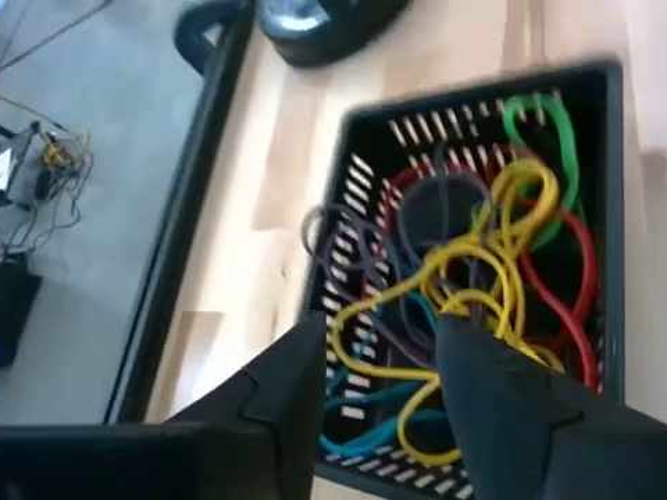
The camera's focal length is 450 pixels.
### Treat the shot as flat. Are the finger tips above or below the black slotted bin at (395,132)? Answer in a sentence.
In the shot, the finger tips are below the black slotted bin at (395,132).

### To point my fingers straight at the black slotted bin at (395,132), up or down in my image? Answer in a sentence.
Pointing the TCP at the black slotted bin means moving it in the image up.

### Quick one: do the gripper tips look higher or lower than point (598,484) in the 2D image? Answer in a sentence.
In the 2D image, the gripper tips appear higher than point (598,484).

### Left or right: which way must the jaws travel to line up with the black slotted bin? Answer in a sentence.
The black slotted bin is positioned to the gripper's right.

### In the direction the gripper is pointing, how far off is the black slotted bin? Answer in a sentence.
The approach depth from the fingertips to the black slotted bin is about 11.8 cm.

